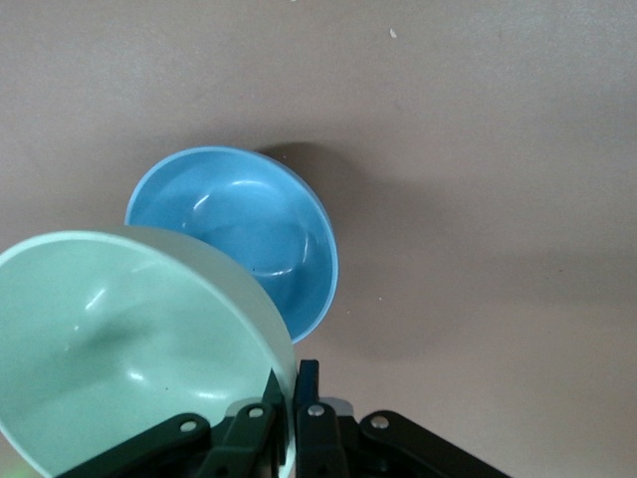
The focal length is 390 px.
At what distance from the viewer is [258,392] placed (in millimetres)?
177

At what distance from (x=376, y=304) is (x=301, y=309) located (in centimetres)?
5.8

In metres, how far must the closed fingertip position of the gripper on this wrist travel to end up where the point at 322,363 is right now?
0.148

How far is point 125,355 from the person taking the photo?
0.576ft

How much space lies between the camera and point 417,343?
28.4 centimetres

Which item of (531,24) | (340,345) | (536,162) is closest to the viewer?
(531,24)

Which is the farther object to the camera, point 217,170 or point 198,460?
point 217,170

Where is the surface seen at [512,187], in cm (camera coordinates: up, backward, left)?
(3.2, -23.2, -11.6)

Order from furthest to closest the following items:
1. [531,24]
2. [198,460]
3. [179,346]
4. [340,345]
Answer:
[340,345]
[531,24]
[179,346]
[198,460]

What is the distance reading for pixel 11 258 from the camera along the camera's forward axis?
0.422ft

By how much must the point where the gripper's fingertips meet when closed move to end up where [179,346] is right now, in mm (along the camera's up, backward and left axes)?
(11, -14, 55)

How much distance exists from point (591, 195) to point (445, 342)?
0.437 ft

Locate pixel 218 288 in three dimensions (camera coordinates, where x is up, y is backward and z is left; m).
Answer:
(-0.015, -0.120, 0.032)

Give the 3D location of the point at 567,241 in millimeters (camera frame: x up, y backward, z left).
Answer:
(-1, -236, -153)

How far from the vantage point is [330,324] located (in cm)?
29.3

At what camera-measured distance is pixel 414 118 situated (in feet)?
0.748

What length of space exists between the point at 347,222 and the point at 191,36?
0.497ft

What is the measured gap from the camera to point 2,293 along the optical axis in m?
0.134

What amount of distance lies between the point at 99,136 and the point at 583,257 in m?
0.333

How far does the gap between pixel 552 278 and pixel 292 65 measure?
0.212m

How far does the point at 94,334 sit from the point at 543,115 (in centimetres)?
25.5

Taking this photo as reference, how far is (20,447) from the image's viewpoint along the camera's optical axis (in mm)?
146

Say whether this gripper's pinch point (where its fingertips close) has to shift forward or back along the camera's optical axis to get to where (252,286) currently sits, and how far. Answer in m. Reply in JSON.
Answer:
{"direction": "back", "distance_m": 0.023}

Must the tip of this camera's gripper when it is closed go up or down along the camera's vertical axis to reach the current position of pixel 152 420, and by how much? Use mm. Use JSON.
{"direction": "down", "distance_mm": 24}

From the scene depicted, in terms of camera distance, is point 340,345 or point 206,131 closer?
point 206,131

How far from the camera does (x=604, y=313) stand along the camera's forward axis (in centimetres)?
24.8
